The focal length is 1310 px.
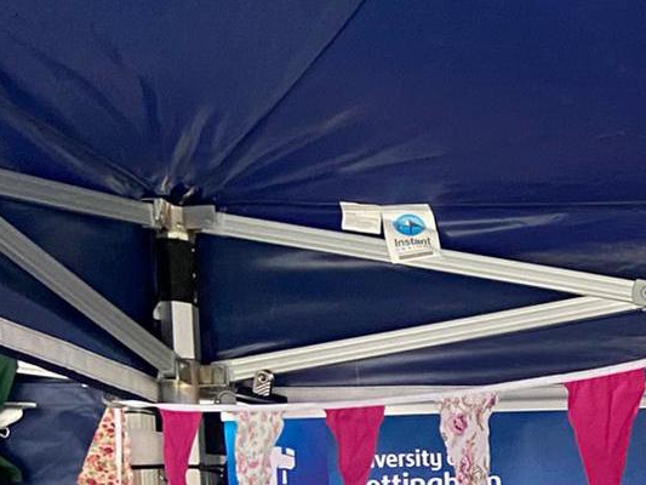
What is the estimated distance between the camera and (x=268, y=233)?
8.81ft

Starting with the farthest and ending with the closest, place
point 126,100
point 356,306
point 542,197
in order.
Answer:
1. point 356,306
2. point 542,197
3. point 126,100

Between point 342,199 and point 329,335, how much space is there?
0.59 meters

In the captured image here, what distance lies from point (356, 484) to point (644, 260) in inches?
33.1

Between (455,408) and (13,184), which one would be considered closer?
(13,184)

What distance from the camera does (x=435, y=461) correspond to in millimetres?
3352

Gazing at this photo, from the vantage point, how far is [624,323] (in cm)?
291

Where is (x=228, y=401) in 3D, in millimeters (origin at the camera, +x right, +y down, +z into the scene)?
(-215, 363, 2987)

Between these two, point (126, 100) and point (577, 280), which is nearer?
point (126, 100)

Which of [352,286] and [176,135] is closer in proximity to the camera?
[176,135]

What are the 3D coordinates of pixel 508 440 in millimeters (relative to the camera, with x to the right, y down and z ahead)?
(479, 511, 3363)

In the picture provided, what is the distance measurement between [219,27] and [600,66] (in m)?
0.54

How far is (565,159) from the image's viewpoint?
7.39 ft

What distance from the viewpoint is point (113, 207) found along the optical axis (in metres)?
2.60

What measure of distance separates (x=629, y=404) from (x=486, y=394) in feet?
1.21

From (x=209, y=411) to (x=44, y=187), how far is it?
73cm

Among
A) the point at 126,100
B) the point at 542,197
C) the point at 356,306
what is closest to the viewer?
the point at 126,100

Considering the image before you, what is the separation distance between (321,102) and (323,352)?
3.68ft

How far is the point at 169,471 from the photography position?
281 centimetres

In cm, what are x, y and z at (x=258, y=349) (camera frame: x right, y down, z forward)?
(-15, 25, 306)

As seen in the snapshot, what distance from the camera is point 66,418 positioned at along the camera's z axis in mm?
3044

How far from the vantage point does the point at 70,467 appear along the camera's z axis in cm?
301

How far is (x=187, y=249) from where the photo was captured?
2.79 meters
